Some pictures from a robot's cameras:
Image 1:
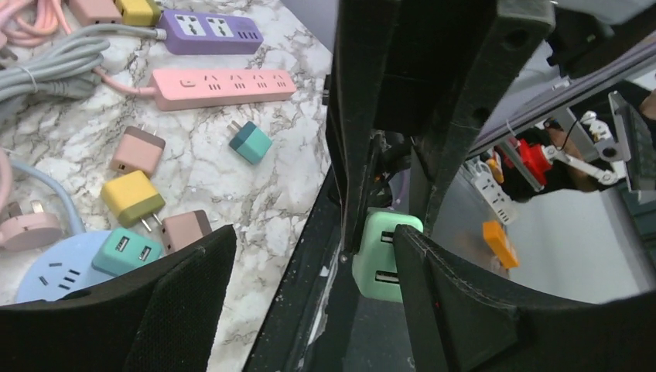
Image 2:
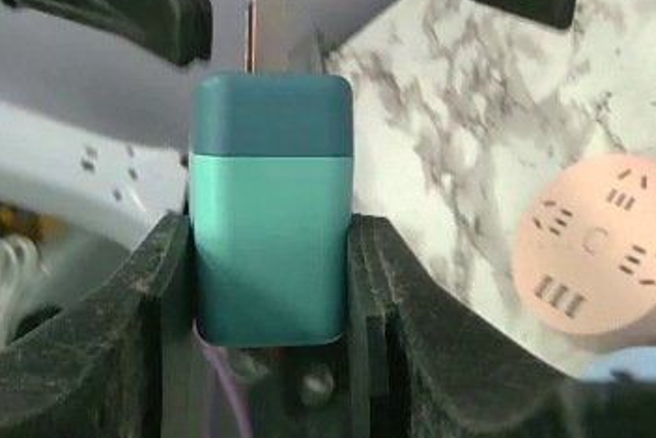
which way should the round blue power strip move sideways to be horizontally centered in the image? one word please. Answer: Left
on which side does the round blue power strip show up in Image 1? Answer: Left
